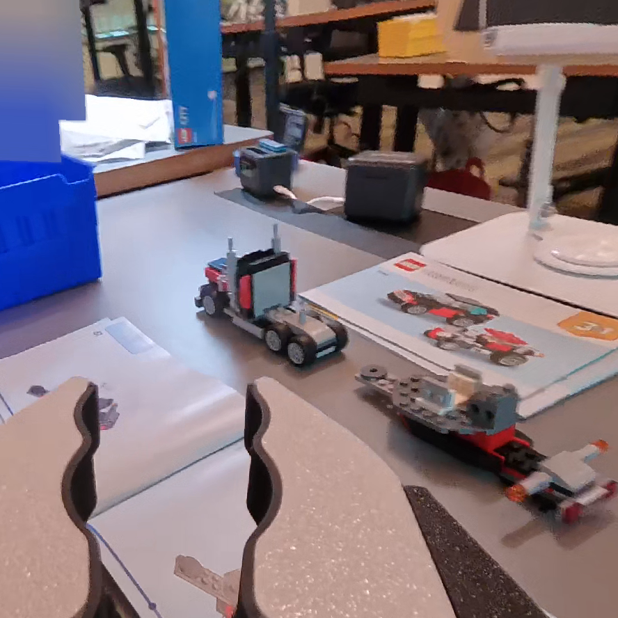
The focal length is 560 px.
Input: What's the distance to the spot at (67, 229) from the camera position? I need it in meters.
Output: 0.478 meters.
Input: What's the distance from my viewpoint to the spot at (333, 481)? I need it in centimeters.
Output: 9.4 centimeters.
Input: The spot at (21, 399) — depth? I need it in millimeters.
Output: 341 millimeters.
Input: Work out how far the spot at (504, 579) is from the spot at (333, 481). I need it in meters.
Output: 0.028 meters.
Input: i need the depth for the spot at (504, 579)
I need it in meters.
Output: 0.080 meters.
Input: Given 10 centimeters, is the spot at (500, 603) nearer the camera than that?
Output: Yes.
